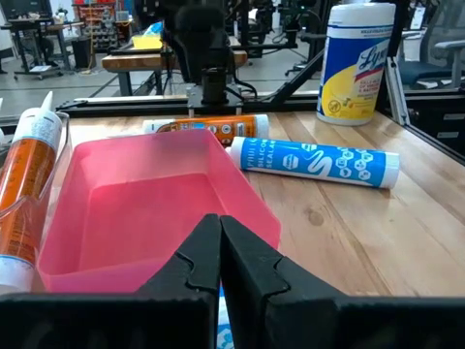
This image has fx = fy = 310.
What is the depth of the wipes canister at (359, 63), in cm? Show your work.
Actual size ≈ 11.0 cm
Endpoints: (323, 57), (383, 67)
Size in the image = √((383 - 323)² + (67 - 57)²) = 61 px
Depth = focal length · actual size / size in the image = 310 · 11.0 / 61 = 55.9 cm
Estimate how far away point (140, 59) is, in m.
1.677
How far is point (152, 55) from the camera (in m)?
1.708
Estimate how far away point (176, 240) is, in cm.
34.5
